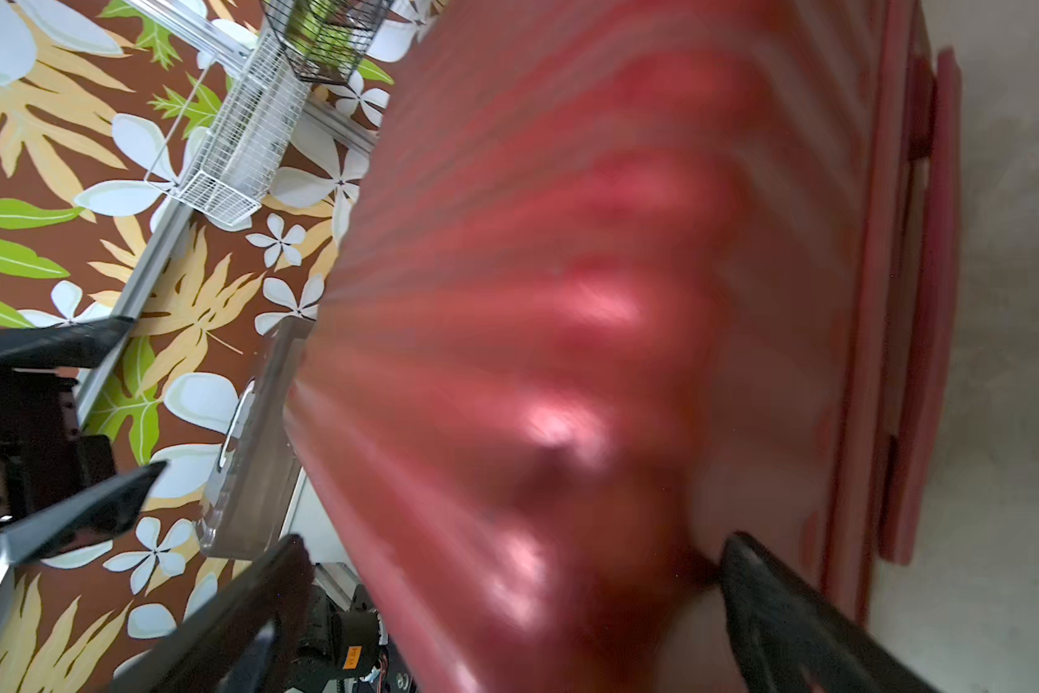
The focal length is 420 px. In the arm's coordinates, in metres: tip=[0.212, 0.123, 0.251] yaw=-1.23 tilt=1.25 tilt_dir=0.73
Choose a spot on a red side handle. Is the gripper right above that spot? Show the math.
Red side handle: at (940, 223)
Going straight down, the gripper lands at: (519, 559)
Offset right in the image: about 0.108 m
Offset up in the image: about 0.120 m
Image right, in the arm's axes = (cos(yaw), sin(yaw)) = (cos(-1.23), sin(-1.23)) = (0.334, -0.942)
Image up, in the arm's axes = (-sin(yaw), cos(yaw)) = (0.942, 0.334)
Move = offset right * image right + offset up * image up = 0.108 * (0.334, -0.942) + 0.120 * (0.942, 0.334) = (0.149, -0.062) m
New position = tip + move = (0.212, 0.123) + (0.149, -0.062) = (0.361, 0.061) m
Distance to move = sqrt(0.149^2 + (-0.062)^2) = 0.161 m
Lined up (within 0.02 m)? 0.161 >= 0.02, so no
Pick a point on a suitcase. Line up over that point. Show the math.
Suitcase: at (627, 349)
Going straight down, the gripper lands at: (519, 559)
Offset right in the image: about 0.035 m
Offset up in the image: about 0.039 m
Image right, in the arm's axes = (cos(yaw), sin(yaw)) = (cos(-1.23), sin(-1.23)) = (0.334, -0.942)
Image up, in the arm's axes = (-sin(yaw), cos(yaw)) = (0.942, 0.334)
Move = offset right * image right + offset up * image up = 0.035 * (0.334, -0.942) + 0.039 * (0.942, 0.334) = (0.048, -0.020) m
New position = tip + move = (0.212, 0.123) + (0.048, -0.020) = (0.260, 0.103) m
Distance to move = sqrt(0.048^2 + (-0.020)^2) = 0.052 m
Already lined up (within 0.02 m)? 0.052 >= 0.02, so no
